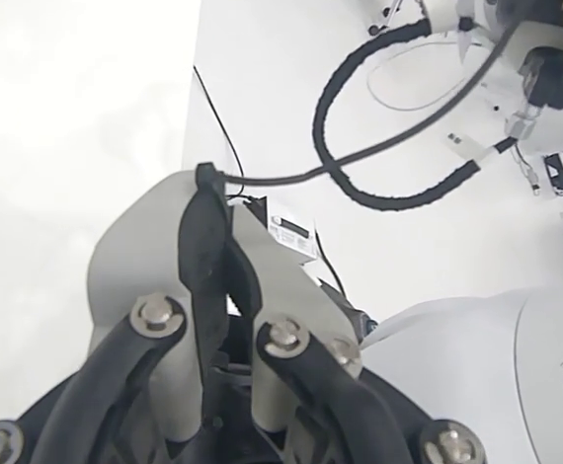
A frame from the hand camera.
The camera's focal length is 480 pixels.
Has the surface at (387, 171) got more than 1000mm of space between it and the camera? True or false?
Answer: true
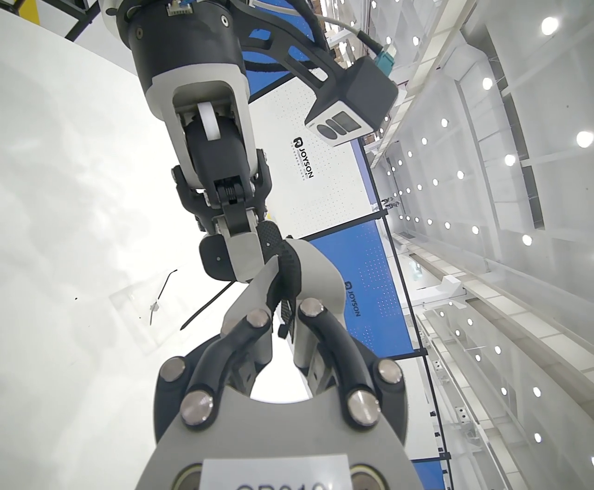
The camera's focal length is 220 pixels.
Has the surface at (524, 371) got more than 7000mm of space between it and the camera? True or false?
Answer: false
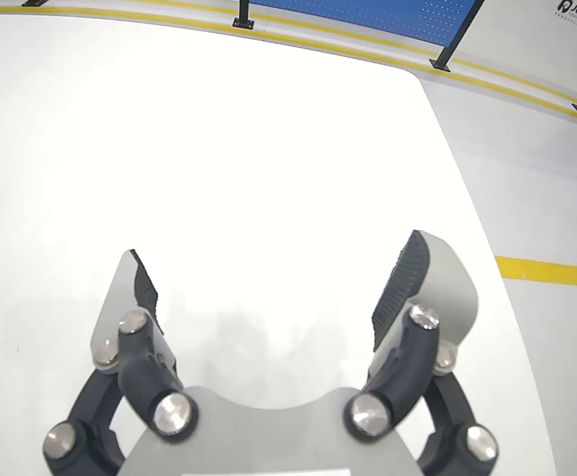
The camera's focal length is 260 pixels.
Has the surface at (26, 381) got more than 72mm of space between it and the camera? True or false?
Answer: true
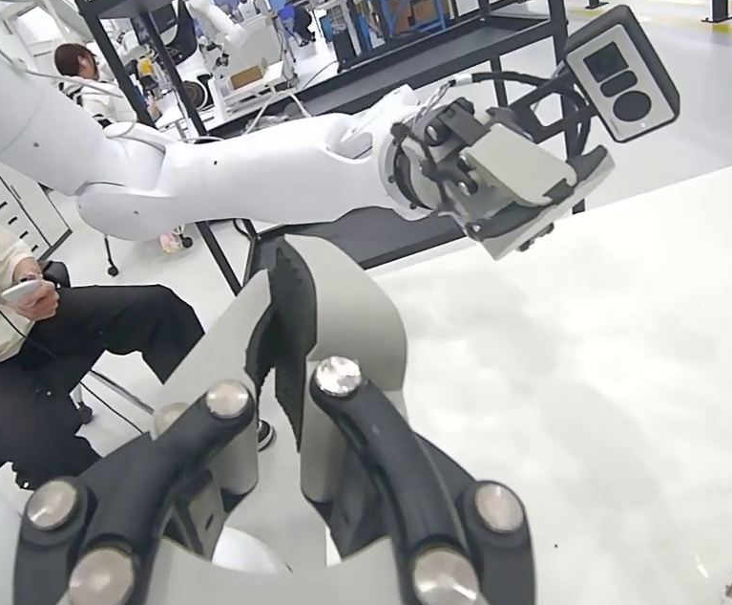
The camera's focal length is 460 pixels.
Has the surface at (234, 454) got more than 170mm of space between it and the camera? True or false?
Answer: false
